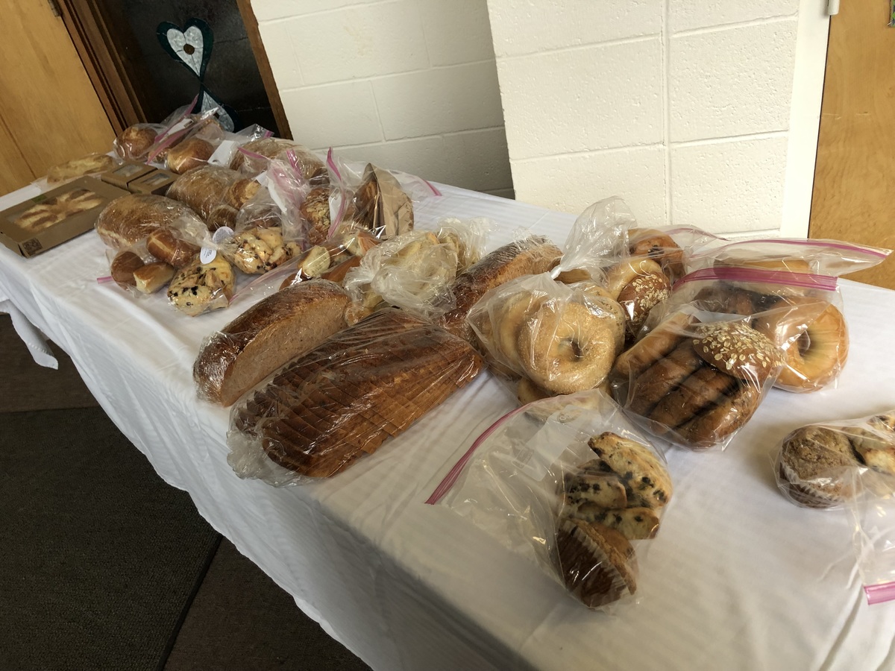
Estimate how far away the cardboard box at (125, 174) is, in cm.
200.0
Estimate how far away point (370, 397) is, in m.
0.974
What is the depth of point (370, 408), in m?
0.974
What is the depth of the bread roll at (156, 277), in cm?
145.7
